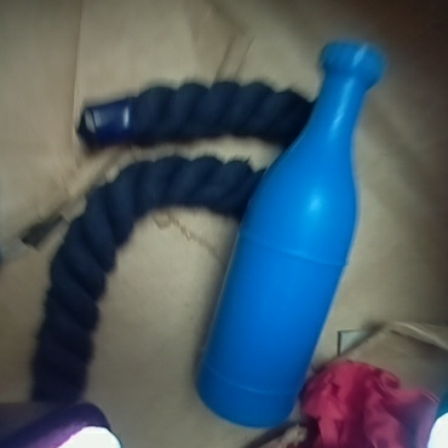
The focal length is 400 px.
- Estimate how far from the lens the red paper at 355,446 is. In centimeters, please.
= 12.5
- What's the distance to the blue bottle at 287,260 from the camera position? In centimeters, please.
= 10.9
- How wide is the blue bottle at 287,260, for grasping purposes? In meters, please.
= 0.032
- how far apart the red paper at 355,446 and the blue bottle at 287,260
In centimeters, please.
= 6.4
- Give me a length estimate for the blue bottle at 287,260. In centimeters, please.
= 11.3
